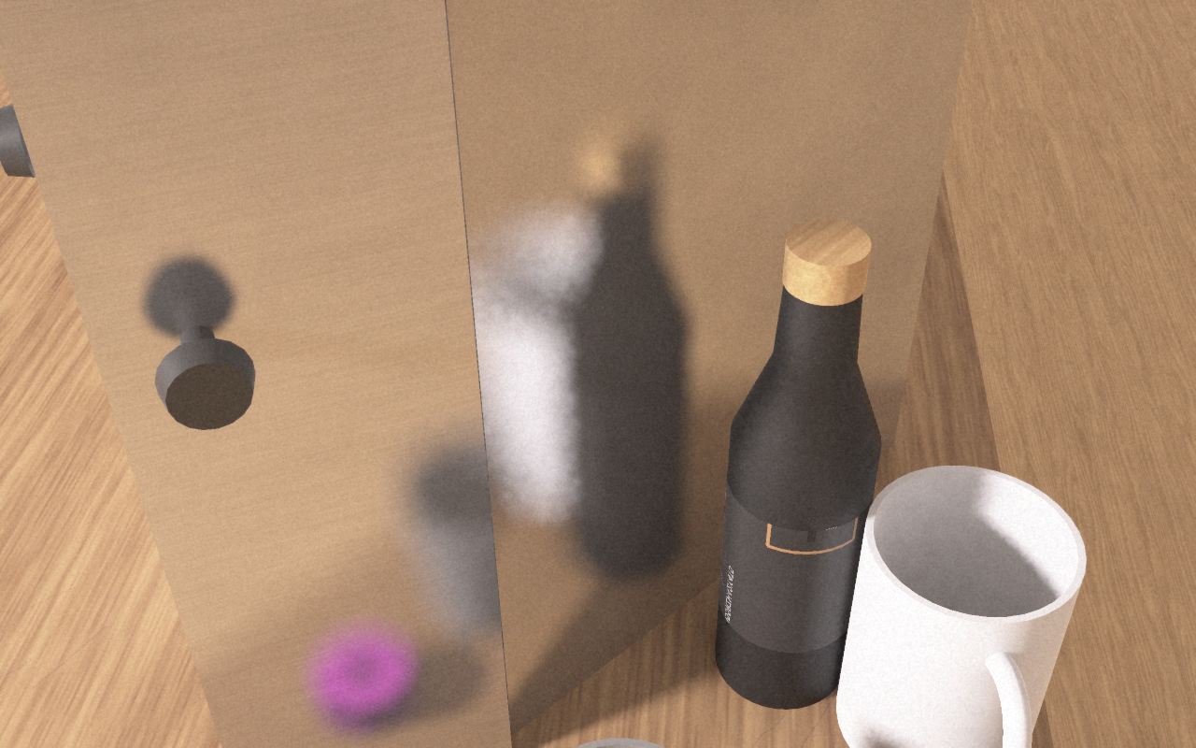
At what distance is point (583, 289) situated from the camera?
0.473m

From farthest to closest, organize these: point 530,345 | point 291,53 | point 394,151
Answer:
1. point 530,345
2. point 394,151
3. point 291,53

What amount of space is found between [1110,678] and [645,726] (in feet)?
3.067

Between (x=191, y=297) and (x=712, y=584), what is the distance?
343 mm

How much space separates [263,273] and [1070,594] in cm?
31.6

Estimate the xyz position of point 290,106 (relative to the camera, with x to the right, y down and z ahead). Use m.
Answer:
(-0.083, -0.072, 0.360)

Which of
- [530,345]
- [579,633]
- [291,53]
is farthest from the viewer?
[579,633]

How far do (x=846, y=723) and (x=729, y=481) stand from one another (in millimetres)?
126

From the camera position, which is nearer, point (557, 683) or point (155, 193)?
point (155, 193)

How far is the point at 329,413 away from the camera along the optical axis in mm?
428

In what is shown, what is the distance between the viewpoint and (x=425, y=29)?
36.0 cm

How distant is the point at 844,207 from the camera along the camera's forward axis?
572mm

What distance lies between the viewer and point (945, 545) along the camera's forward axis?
1.898ft

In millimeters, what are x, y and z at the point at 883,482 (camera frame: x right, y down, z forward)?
(152, 58, 706)

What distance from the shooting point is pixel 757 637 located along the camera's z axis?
1.872 ft

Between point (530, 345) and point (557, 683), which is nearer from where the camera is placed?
point (530, 345)

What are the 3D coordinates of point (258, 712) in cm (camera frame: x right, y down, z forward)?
(-12.8, 12.8, 50.3)

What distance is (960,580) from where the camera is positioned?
0.590 metres

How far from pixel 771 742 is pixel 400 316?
0.923ft

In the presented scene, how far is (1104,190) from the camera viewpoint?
2078mm

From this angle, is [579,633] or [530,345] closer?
[530,345]

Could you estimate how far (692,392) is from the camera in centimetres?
55.7

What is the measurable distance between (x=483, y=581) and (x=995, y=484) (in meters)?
0.215
